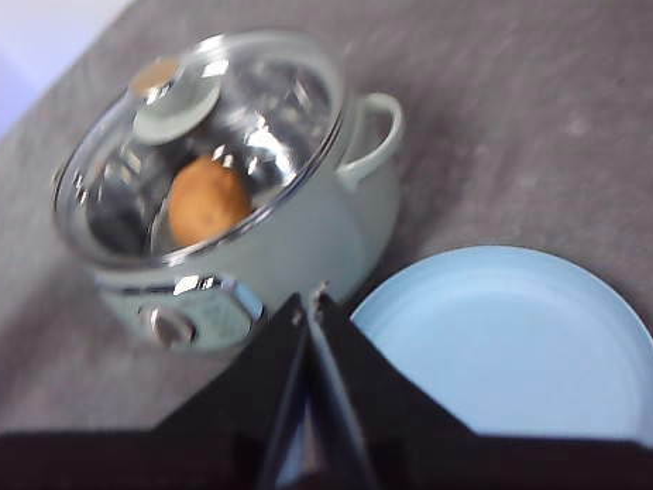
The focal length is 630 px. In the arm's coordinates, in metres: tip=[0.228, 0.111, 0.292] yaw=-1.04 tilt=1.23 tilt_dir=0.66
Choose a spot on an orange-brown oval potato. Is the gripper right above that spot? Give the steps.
Orange-brown oval potato: pixel (208, 195)
Going straight down, the gripper lands: below the image
Offset right in the image ≈ -0.142 m
Offset up in the image ≈ 0.268 m
Image right, in the arm's axes = (cos(yaw), sin(yaw)) = (cos(-1.04), sin(-1.04)) = (0.506, -0.862)
Image up, in the arm's axes = (-sin(yaw), cos(yaw)) = (0.862, 0.506)
Move = offset right × image right + offset up × image up = -0.142 × (0.506, -0.862) + 0.268 × (0.862, 0.506) = (0.159, 0.258) m
New position = tip + move = (0.228, 0.111) + (0.159, 0.258) = (0.387, 0.369) m
Length of the move = √(0.159² + 0.258²) = 0.303 m
Lined up (within 0.02 m)? 0.303 ≥ 0.02, so no
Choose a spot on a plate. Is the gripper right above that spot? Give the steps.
Plate: pixel (512, 336)
Going straight down, the gripper lands: below the image
Offset right in the image ≈ 0.044 m
Offset up in the image ≈ 0.161 m
Image right, in the arm's axes = (cos(yaw), sin(yaw)) = (cos(-1.04), sin(-1.04)) = (0.506, -0.862)
Image up, in the arm's axes = (-sin(yaw), cos(yaw)) = (0.862, 0.506)
Move = offset right × image right + offset up × image up = 0.044 × (0.506, -0.862) + 0.161 × (0.862, 0.506) = (0.161, 0.044) m
New position = tip + move = (0.228, 0.111) + (0.161, 0.044) = (0.389, 0.155) m
Length of the move = √(0.161² + 0.044²) = 0.167 m
Lined up (within 0.02 m)? 0.167 ≥ 0.02, so no
